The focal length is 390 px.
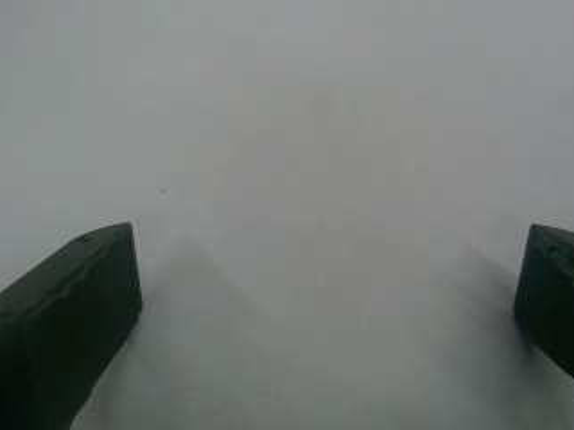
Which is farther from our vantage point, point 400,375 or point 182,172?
point 182,172

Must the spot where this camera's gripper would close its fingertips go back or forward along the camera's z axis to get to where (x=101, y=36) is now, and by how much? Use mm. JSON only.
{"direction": "forward", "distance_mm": 30}

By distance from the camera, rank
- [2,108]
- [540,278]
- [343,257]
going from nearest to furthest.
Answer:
[540,278], [343,257], [2,108]

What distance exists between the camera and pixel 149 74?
0.439 feet

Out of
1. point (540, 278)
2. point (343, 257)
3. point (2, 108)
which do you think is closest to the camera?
point (540, 278)

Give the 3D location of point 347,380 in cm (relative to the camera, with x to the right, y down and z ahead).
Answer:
(1.4, 3.9, 9.1)

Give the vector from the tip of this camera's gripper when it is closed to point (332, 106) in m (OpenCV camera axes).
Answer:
(0.005, -0.042, 0.014)

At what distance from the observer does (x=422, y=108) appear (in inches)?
4.96

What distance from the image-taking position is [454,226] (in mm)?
108

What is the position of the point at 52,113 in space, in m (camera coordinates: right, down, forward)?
(-0.076, -0.033, 0.127)

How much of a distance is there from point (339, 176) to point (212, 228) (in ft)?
0.130

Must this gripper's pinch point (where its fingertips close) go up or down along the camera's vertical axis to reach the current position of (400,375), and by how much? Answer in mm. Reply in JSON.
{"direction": "down", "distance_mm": 31}

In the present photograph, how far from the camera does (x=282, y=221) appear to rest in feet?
0.358

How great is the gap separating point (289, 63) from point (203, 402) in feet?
0.354

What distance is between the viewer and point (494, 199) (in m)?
0.111

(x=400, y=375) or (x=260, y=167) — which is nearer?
(x=400, y=375)

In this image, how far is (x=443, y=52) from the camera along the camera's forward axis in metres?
0.137

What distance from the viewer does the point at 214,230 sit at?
0.356ft

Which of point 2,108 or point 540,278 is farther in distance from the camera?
point 2,108

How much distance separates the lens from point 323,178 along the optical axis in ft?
0.376

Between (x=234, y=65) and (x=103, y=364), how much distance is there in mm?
102

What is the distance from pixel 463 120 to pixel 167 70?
3.94 inches

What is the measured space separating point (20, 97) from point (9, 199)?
4.0 centimetres

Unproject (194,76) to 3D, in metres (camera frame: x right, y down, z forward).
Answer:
(-0.031, -0.047, 0.133)

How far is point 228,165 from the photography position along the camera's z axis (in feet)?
0.385

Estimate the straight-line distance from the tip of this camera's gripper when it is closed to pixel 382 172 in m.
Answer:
0.026

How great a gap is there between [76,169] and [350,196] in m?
0.082
